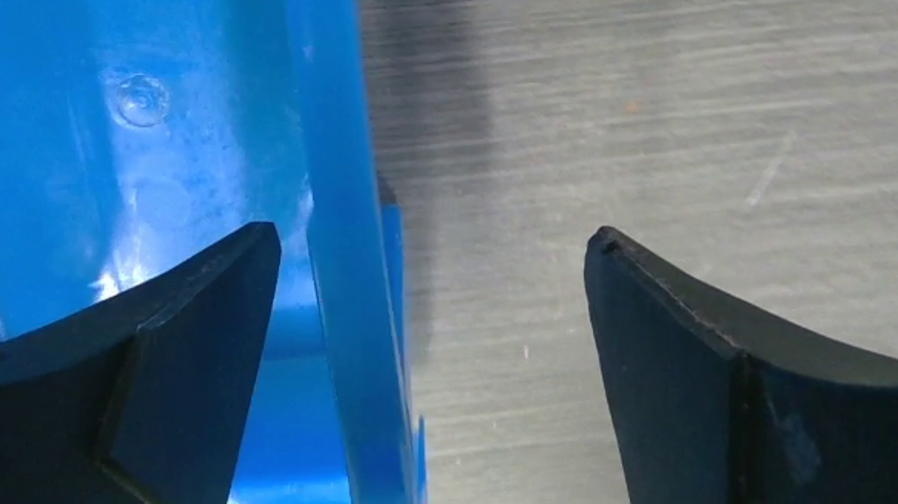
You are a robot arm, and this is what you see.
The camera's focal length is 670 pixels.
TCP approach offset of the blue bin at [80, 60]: 6.7 centimeters
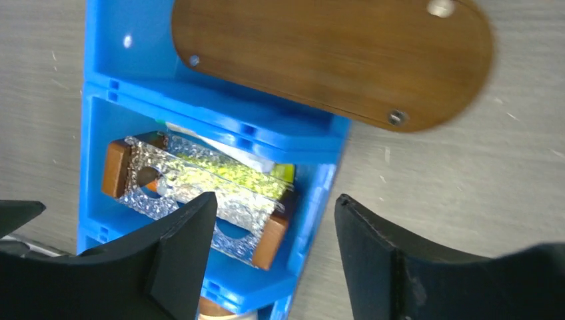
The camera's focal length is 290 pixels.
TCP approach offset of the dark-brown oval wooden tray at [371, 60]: 11.8 centimeters
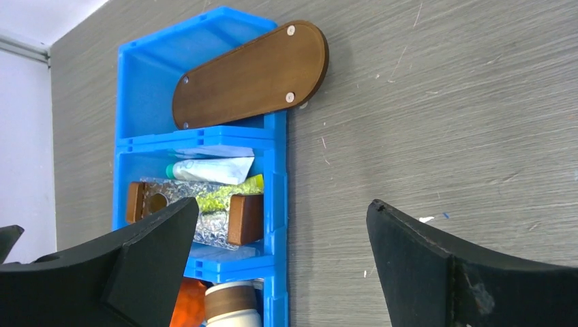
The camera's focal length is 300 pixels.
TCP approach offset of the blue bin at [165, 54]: 32.7 centimeters
